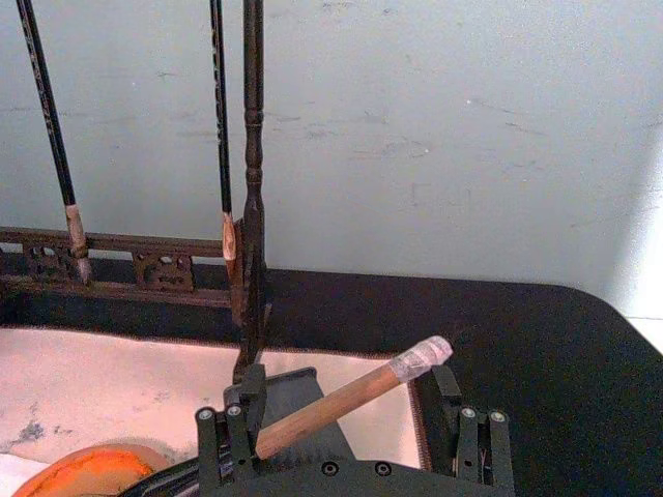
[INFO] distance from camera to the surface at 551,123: 16 inches
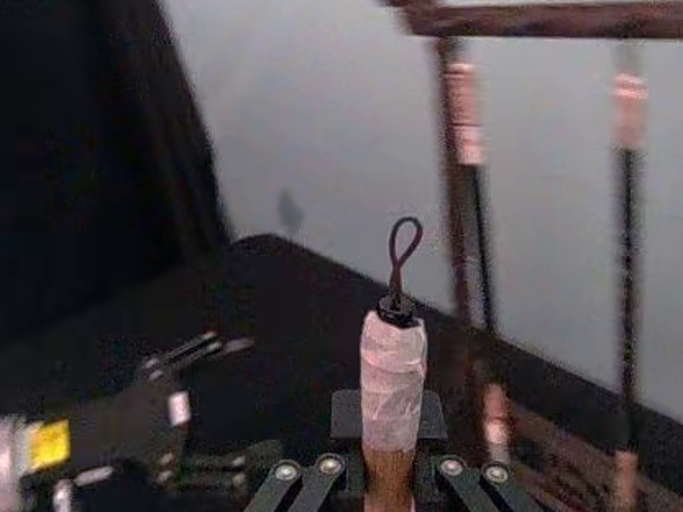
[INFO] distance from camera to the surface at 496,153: 21 inches
